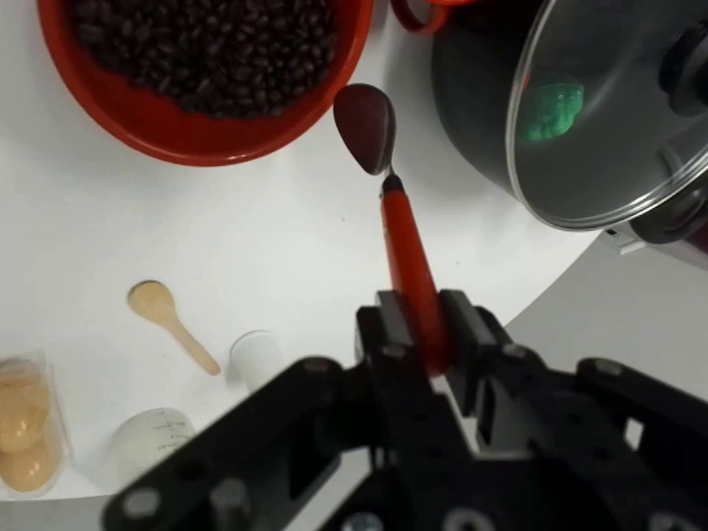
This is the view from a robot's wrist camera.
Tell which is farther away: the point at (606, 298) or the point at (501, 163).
the point at (606, 298)
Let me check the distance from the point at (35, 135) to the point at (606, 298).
102.6 centimeters
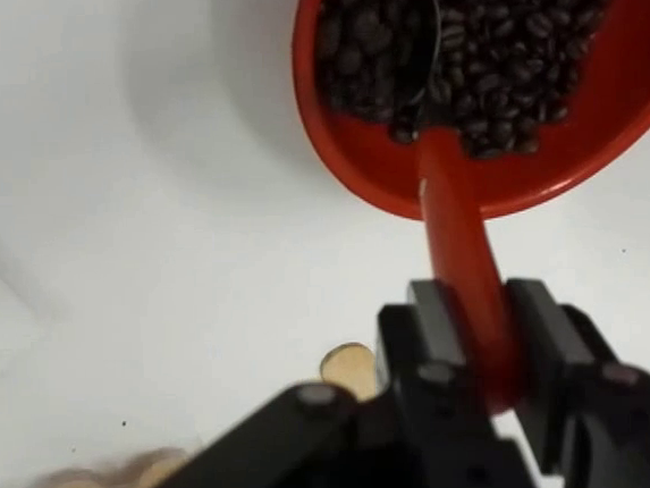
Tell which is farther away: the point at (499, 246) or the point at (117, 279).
the point at (499, 246)
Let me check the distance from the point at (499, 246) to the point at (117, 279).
18.7 centimeters
